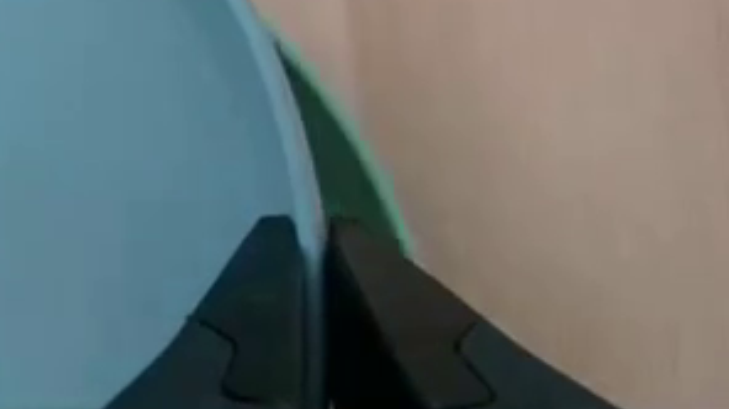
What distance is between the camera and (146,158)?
121 mm

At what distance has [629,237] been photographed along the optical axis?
0.642 ft

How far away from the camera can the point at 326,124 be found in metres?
0.183

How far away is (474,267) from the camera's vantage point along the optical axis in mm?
197

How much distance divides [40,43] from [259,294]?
0.237ft

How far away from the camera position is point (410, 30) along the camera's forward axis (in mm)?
201

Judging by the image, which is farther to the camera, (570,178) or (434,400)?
(570,178)

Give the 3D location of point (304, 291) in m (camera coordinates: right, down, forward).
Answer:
(-0.006, 0.009, 0.083)

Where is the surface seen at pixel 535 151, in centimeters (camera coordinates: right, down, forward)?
(3.9, -1.3, 19.8)

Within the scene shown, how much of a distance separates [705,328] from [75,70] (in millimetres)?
148

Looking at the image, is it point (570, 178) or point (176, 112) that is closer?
point (176, 112)

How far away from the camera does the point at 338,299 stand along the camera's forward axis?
0.089 m

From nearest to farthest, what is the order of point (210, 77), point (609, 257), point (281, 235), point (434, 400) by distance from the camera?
point (434, 400)
point (281, 235)
point (210, 77)
point (609, 257)

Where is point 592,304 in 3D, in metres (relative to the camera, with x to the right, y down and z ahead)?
(0.051, 0.022, 0.195)

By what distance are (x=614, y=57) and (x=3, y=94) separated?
14.0cm

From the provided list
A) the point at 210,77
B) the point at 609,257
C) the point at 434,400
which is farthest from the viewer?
the point at 609,257

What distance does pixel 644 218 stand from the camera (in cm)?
19.6

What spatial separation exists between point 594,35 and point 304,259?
5.25 inches

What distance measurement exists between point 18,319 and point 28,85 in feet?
0.127

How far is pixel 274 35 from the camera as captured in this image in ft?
0.657

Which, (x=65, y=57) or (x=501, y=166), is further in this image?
(x=501, y=166)

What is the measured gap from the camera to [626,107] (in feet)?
0.648

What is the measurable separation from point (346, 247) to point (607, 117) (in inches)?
4.82
